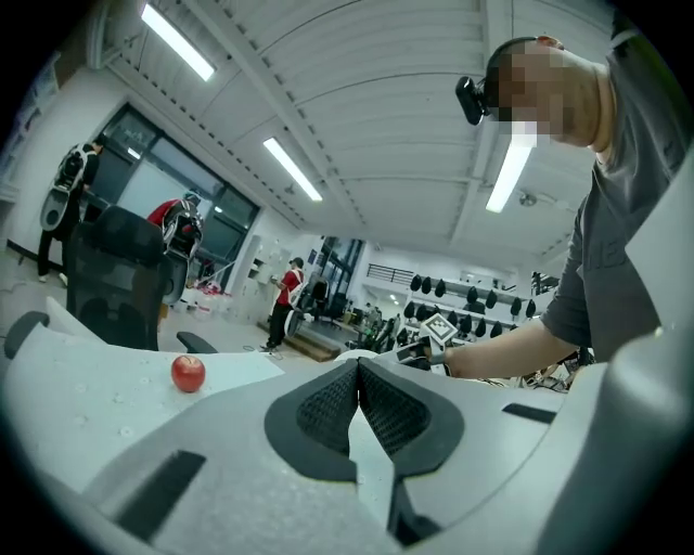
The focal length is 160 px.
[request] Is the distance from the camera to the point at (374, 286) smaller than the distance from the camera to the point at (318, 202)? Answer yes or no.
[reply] no
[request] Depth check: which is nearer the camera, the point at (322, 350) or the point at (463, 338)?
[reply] the point at (463, 338)
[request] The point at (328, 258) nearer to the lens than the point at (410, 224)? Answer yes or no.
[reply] no
